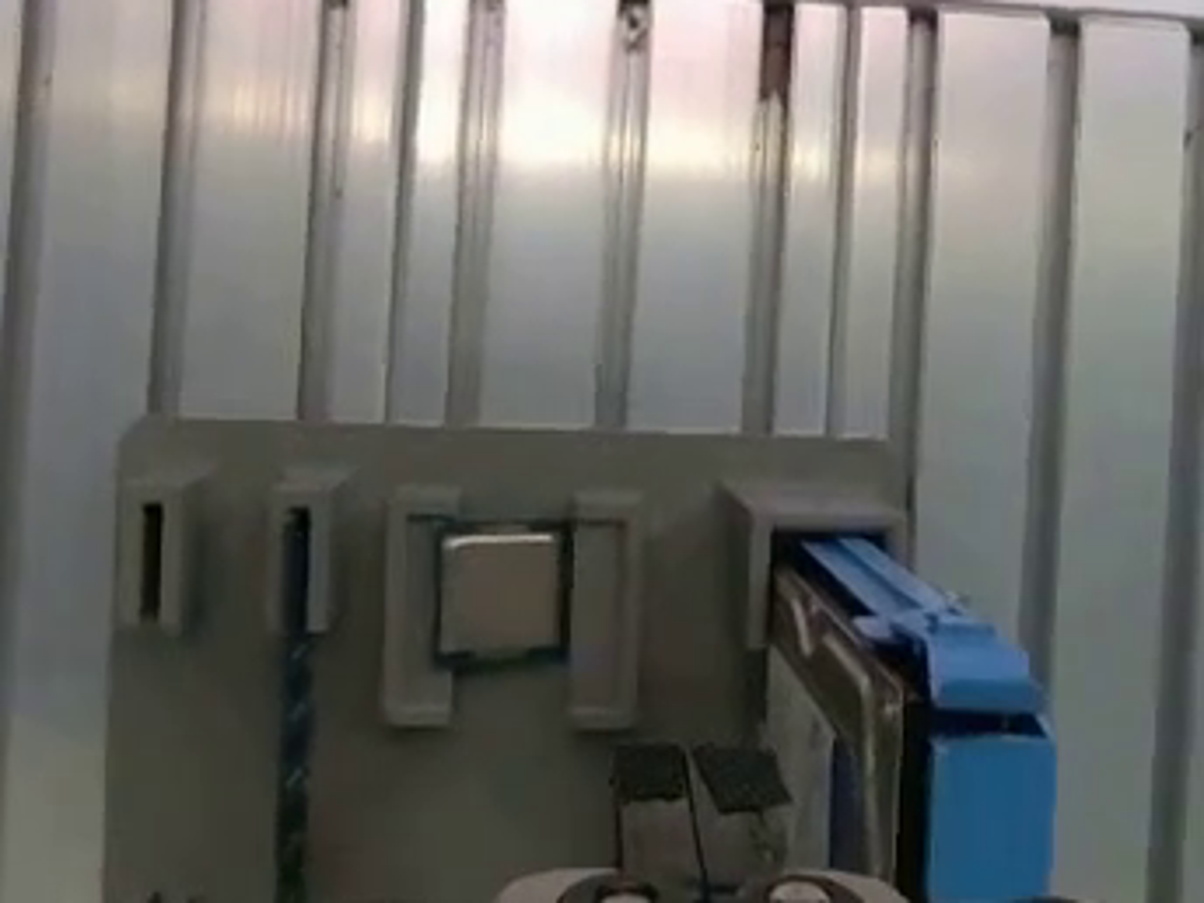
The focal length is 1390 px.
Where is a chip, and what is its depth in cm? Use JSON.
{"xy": [509, 600], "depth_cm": 35.6}
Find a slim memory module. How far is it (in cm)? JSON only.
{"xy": [299, 726], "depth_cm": 35.0}
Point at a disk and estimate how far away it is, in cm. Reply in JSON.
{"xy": [932, 719], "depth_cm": 21.9}
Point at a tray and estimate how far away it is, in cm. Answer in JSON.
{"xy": [208, 817], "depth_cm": 36.0}
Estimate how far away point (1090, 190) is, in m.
0.38
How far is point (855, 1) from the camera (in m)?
0.38
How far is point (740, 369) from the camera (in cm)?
37.8
